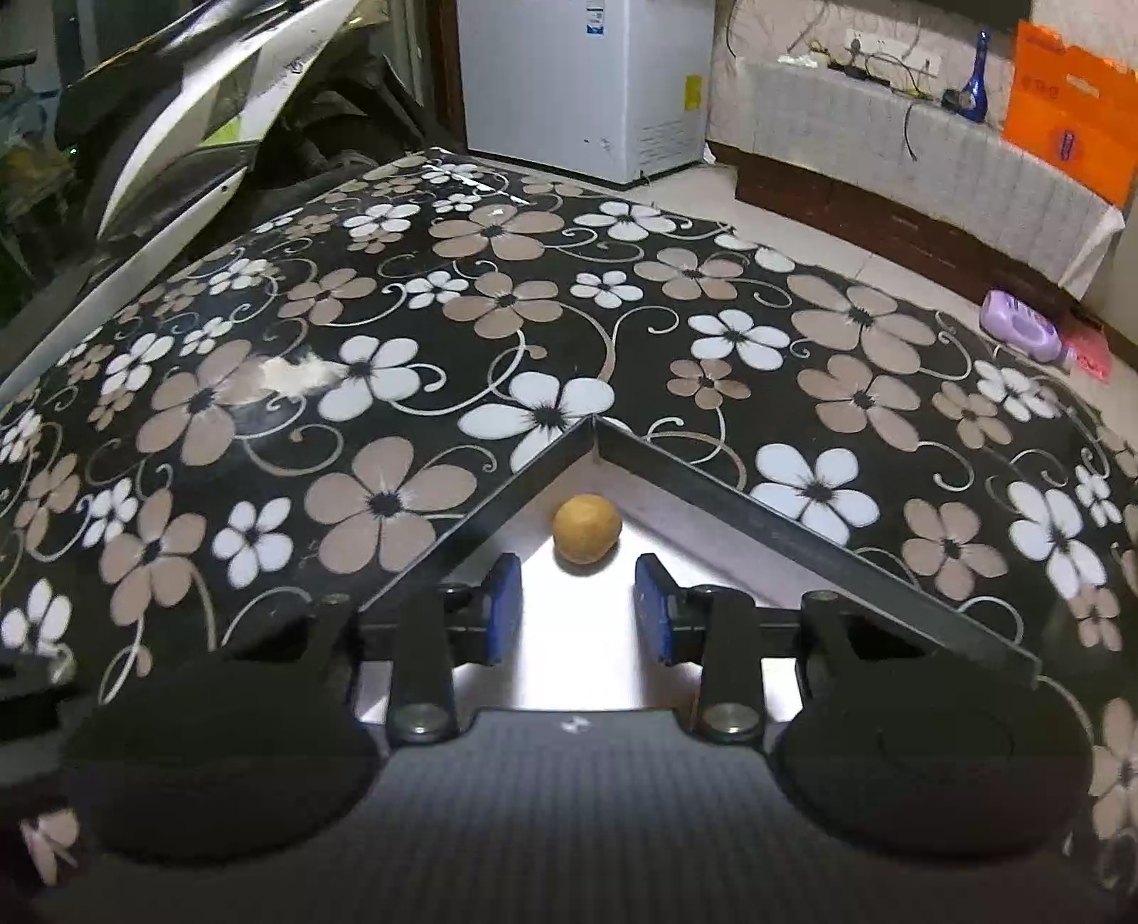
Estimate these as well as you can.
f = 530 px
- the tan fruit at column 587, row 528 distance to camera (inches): 6.6
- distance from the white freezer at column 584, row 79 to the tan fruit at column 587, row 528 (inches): 66.9
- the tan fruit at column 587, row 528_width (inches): 0.9
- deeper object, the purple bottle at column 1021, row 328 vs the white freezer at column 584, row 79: white freezer
